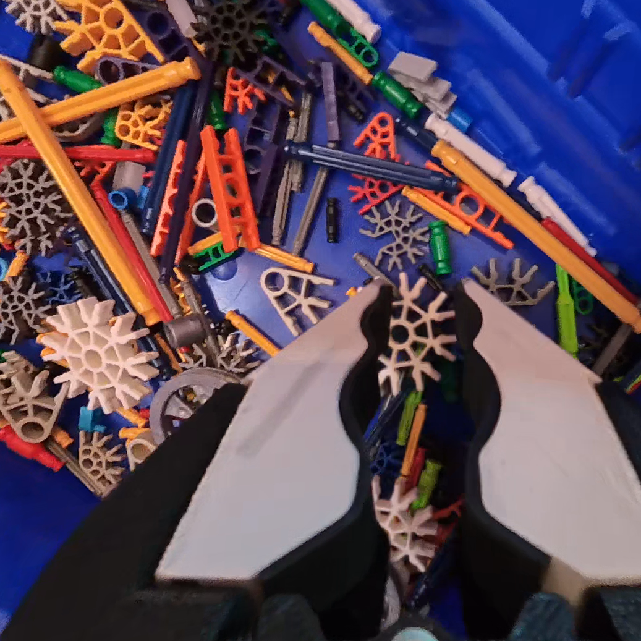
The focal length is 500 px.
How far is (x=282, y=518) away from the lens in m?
0.07

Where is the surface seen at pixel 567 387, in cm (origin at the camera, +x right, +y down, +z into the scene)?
(4.7, 1.3, 8.5)

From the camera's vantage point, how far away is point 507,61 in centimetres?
11.8

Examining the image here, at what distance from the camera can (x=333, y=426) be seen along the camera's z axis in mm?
86

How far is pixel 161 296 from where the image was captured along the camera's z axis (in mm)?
178

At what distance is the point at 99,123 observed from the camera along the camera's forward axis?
0.19 meters

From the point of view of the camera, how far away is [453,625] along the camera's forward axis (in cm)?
14.6

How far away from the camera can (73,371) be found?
182mm

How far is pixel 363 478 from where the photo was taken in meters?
0.07

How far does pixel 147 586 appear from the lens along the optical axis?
2.62 inches
